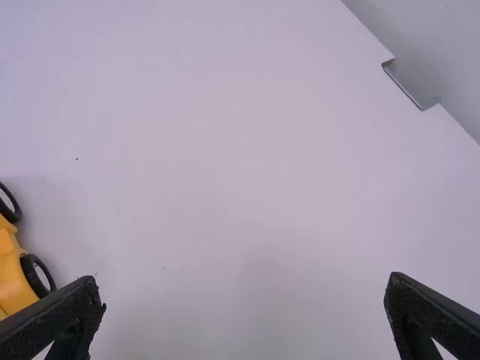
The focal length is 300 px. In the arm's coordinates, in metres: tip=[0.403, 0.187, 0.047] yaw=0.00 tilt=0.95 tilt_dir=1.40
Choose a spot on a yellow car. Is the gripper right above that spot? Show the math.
Yellow car: pixel (27, 281)
Spot straight below the gripper: (209, 310)
Offset right in the picture ≈ -0.086 m
Offset up in the picture ≈ 0.009 m
Picture right, in the arm's axes = (cos(yaw), sin(yaw)) = (cos(0.00), sin(0.00)) = (1.000, 0.000)
Picture up, in the arm's axes = (-sin(yaw), cos(yaw)) = (0.000, 1.000)
Move = offset right × picture right + offset up × picture up = -0.086 × (1.000, 0.000) + 0.009 × (0.000, 1.000) = (-0.086, 0.009) m
New position = tip + move = (0.403, 0.187) + (-0.086, 0.009) = (0.317, 0.196) m
Distance to move = √((-0.086)² + 0.009²) = 0.086 m
Lined up (within 0.02 m)? 0.086 ≥ 0.02, so no
